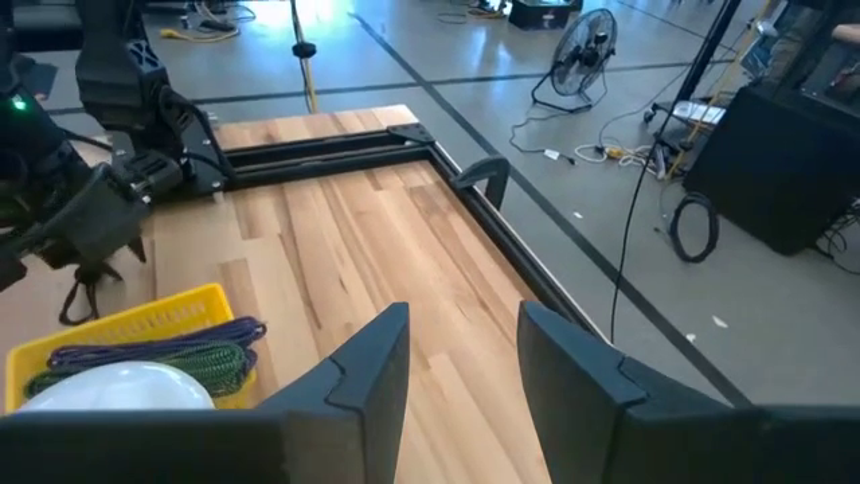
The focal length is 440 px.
Along the gripper's pointing direction, the yellow basket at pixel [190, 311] lies ahead of the fingertips by twenty-five centimetres.
The yellow basket is positioned to the gripper's left.
